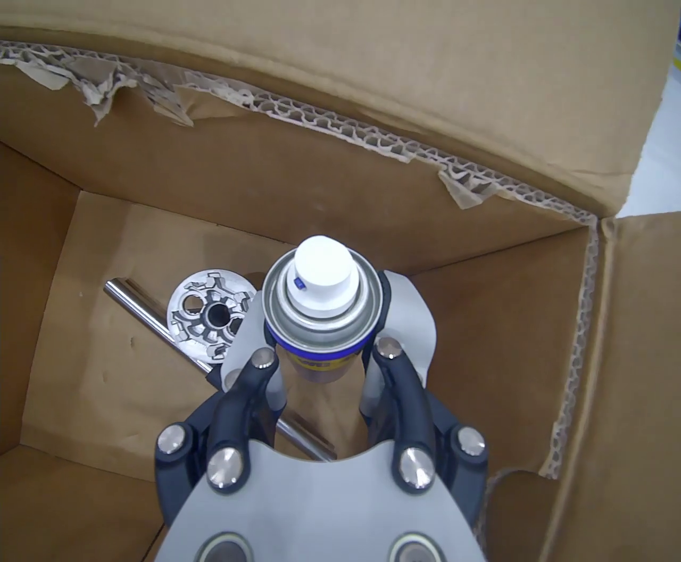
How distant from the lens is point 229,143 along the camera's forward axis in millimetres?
89

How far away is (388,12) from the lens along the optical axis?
0.06 meters

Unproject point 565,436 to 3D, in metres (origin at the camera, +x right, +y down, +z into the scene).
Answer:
(0.079, 0.052, 0.083)

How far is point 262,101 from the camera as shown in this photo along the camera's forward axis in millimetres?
70

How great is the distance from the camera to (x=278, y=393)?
0.291ft

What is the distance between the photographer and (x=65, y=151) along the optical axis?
125mm

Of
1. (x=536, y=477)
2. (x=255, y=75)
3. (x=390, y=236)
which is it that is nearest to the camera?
(x=255, y=75)

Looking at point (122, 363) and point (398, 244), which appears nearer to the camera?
point (398, 244)

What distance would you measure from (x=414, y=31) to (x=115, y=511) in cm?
29.9

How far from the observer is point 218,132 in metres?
0.08

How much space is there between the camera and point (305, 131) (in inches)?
2.89

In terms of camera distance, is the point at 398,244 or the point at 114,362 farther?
the point at 114,362

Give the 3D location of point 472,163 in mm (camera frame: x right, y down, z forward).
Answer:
(43, -37, 78)

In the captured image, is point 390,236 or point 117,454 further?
point 117,454

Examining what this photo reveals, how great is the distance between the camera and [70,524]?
0.468 ft

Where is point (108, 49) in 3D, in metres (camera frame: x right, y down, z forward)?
(-0.061, -0.064, 0.061)

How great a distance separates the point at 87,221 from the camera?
7.73 inches

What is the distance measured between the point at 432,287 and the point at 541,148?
118 millimetres

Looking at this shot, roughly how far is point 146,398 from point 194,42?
23.3cm

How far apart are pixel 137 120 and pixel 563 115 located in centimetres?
14.1

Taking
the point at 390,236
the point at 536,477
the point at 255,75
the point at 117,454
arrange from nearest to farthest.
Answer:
the point at 255,75 < the point at 536,477 < the point at 390,236 < the point at 117,454

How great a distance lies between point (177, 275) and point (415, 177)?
0.648 ft

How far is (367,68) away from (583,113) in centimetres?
6.9
